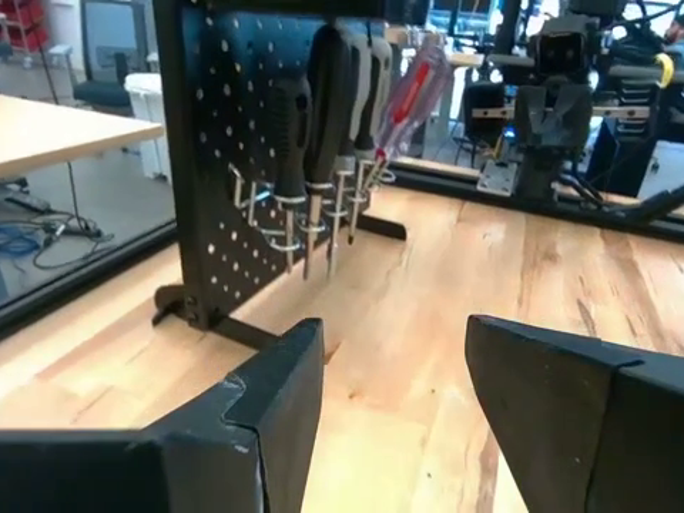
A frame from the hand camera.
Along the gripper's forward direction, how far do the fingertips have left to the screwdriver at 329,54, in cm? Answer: Approximately 22.3 centimetres.
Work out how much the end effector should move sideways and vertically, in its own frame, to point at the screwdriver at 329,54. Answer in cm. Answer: Left by 2.7 centimetres, up by 7.9 centimetres.
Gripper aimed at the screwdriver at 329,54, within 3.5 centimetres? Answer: nope
